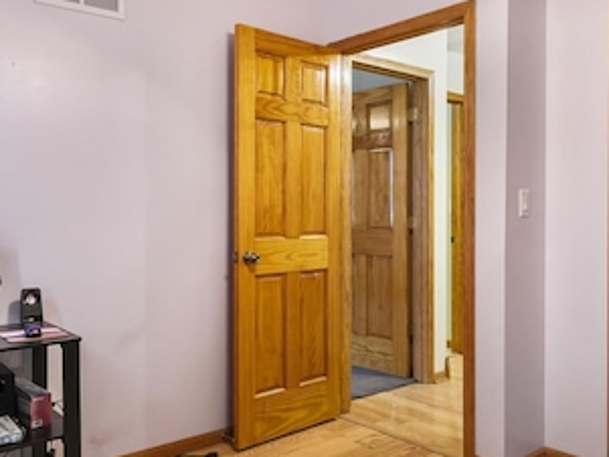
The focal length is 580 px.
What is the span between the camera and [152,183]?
8.94 ft

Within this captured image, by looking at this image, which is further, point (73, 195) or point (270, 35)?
point (270, 35)

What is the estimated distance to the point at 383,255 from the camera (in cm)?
453

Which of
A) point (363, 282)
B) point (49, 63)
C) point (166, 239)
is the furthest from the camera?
point (363, 282)

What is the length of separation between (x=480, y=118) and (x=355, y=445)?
1.76m

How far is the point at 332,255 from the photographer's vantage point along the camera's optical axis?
3.43 meters

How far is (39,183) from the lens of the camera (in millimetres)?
2316

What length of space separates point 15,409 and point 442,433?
2.30 meters

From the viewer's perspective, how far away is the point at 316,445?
3.12 metres

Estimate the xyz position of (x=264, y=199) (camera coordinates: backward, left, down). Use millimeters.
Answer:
(-3053, 230, -155)

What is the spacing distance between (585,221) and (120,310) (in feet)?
7.28

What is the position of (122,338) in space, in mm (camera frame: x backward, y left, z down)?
(-2624, 860, 518)

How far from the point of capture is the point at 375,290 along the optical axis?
4.63 meters

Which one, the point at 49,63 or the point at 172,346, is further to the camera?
the point at 172,346

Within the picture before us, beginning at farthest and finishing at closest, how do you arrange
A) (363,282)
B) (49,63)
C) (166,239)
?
(363,282) → (166,239) → (49,63)

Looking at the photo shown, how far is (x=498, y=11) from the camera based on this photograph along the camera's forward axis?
2.86 metres

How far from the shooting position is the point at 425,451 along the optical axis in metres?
3.14

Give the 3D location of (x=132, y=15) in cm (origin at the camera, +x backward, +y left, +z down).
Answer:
(-260, 82, -101)

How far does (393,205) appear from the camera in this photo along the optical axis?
14.5 feet

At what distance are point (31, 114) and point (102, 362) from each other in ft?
3.80

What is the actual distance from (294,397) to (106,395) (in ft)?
3.55

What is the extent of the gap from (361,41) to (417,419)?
7.30ft

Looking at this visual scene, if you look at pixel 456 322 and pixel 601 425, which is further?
pixel 456 322
